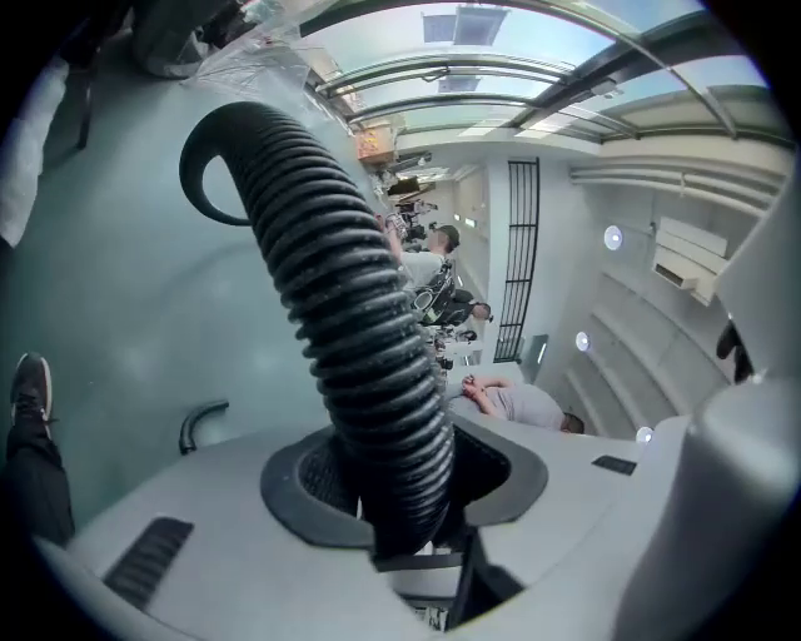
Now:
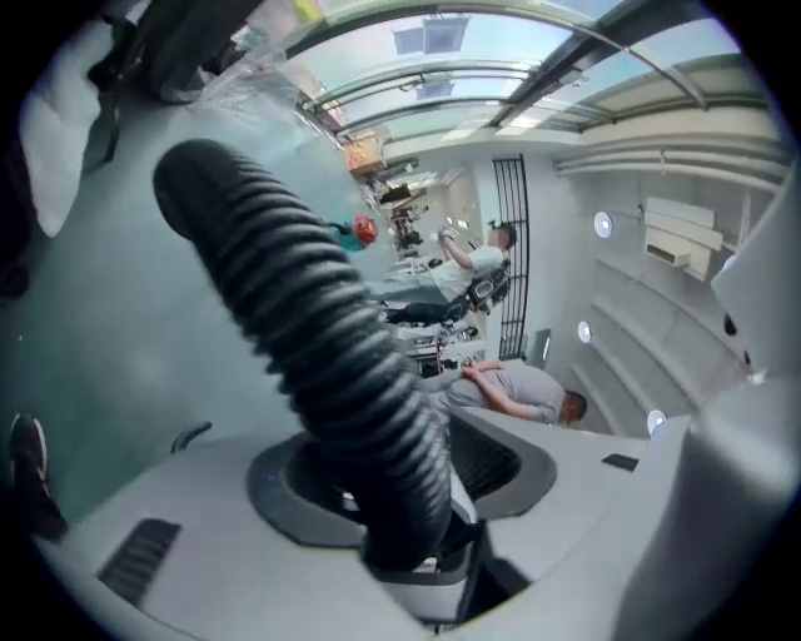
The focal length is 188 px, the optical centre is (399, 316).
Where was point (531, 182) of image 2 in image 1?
[544, 187]
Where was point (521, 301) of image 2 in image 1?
[521, 305]
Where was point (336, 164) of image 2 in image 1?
[345, 152]
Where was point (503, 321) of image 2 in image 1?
[502, 323]
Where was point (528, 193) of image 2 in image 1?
[540, 198]
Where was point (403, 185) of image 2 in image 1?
[413, 178]
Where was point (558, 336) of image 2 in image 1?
[555, 342]
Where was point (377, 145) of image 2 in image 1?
[391, 135]
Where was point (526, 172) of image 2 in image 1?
[540, 176]
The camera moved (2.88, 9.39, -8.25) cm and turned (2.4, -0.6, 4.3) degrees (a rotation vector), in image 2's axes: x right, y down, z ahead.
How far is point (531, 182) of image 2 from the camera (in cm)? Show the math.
Match in image 1: (544, 187)
Lens distortion: too large to triangulate
Depth by eye ≈ 361.0 cm
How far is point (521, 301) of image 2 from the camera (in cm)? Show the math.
Match in image 1: (521, 305)
Lens distortion: too large to triangulate
Depth by eye ≈ 528.0 cm
